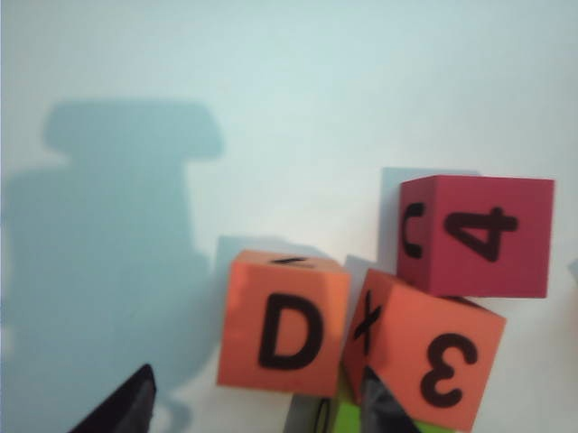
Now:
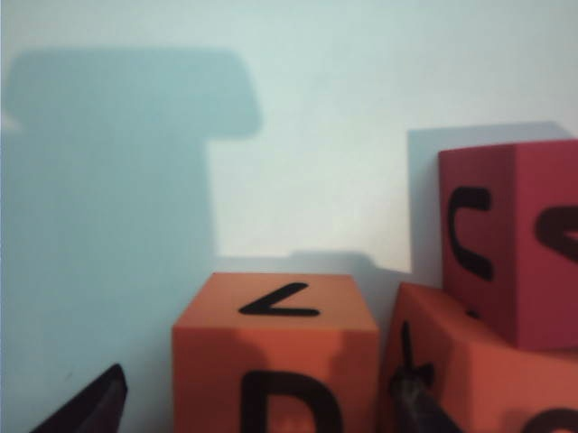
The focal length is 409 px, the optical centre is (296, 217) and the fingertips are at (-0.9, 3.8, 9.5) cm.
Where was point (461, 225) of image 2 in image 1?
[408, 229]
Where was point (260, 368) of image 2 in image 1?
[279, 291]
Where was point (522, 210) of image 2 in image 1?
[437, 213]
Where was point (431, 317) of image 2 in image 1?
[382, 278]
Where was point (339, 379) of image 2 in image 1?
[324, 302]
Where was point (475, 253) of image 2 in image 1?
[414, 244]
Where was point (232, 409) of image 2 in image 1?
[260, 315]
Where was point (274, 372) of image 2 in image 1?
[286, 294]
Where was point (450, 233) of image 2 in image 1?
[402, 234]
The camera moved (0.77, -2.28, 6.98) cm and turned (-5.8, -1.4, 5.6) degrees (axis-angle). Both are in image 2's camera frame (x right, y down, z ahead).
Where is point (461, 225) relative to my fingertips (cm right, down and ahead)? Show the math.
Same point in image 1: (408, 229)
Lens distortion: small
Without the rotation = (408, 229) rotated by (5.8, 1.4, -5.6) degrees = (418, 176)
Parallax in y = 176 - 225 = -49 px
Pixels from centre = 176 - 217 = -41 px
Depth = (focal length * move down - pixels from centre * move ahead) / parallax = (409 * (-2.28) - (-41) * 6.98) / (-49) = (-932.52 - (-286.18)) / (-49) = -646.34 / (-49) = 13.2 cm
Right of the camera = (x - centre x) * depth / focal length = (461 - 296) * 13.2 / 409 = 5.3 cm
Down from the camera = (y - centre y) * depth / focal length = (225 - 217) * 13.2 / 409 = 0.3 cm
From the fingertips = (right, down, depth) - fingertips = (5.3, 0.3, 13.2) - (-0.9, 3.8, 9.5) = (6.2, -3.5, 3.7) cm
If I closed now, would that point be between the fingertips? no
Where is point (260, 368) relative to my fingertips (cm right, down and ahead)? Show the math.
Same point in image 1: (279, 291)
Lens distortion: small
Without the rotation = (279, 291) rotated by (5.8, 1.4, -5.6) degrees = (294, 250)
Parallax in y = 250 - 368 = -118 px
Pixels from centre = 250 - 217 = 33 px
Depth = (focal length * move down - pixels from centre * move ahead) / parallax = (409 * (-2.28) - 33 * 6.98) / (-118) = (-932.52 - 230.34) / (-118) = -1162.86 / (-118) = 9.9 cm
Right of the camera = (x - centre x) * depth / focal length = (260 - 296) * 9.9 / 409 = -0.9 cm
Down from the camera = (y - centre y) * depth / focal length = (368 - 217) * 9.9 / 409 = 3.7 cm
From the fingertips = (right, down, depth) - fingertips = (-0.9, 3.7, 9.9) - (-0.9, 3.8, 9.5) = (0.0, -0.1, 0.4) cm
If I closed now, would that point be between the fingertips? yes
